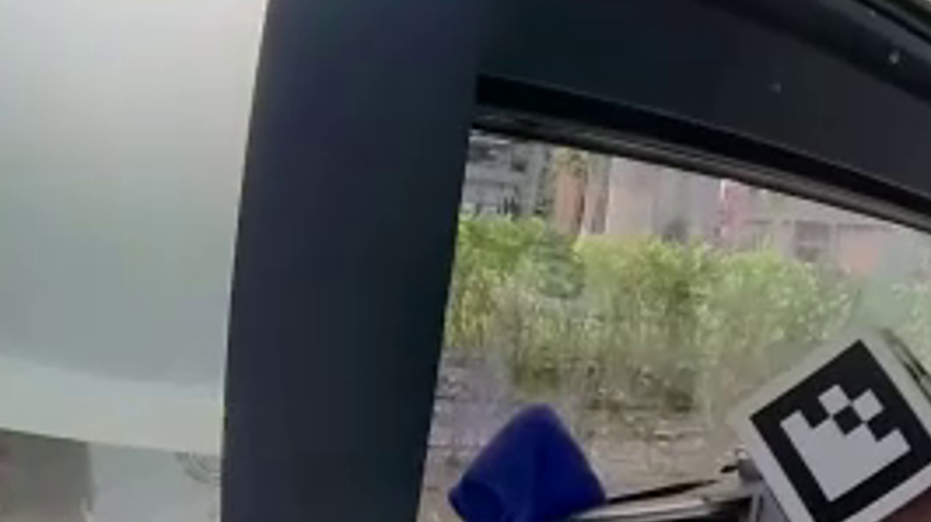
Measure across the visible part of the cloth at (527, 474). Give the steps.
Real size ≈ 7.0 cm
Endpoints: (459, 514), (578, 446)
Size in pixels = √((578 - 459)² + (514 - 446)²) = 137 px
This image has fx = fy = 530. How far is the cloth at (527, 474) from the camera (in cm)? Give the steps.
Distance = focal length · real size / size in pixels = 530 · 7.0 / 137 = 27.1 cm
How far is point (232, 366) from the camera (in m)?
0.177
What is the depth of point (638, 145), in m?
0.311
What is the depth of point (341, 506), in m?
0.190
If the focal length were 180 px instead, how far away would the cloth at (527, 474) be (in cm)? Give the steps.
Distance = focal length · real size / size in pixels = 180 · 7.0 / 137 = 9.2 cm
